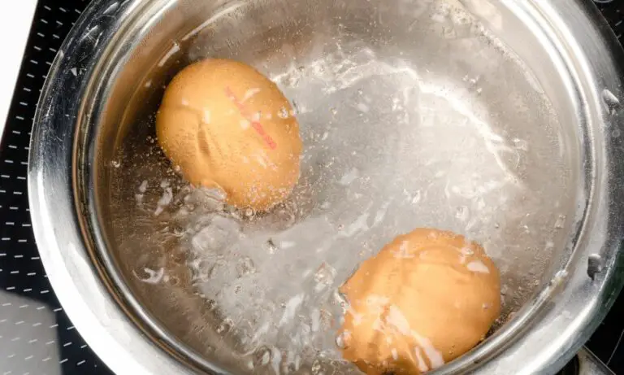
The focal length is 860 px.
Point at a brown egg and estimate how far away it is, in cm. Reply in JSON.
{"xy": [231, 132], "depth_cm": 28.4}
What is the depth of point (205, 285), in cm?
30.4
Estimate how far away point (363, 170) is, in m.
0.326
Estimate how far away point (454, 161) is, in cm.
32.5
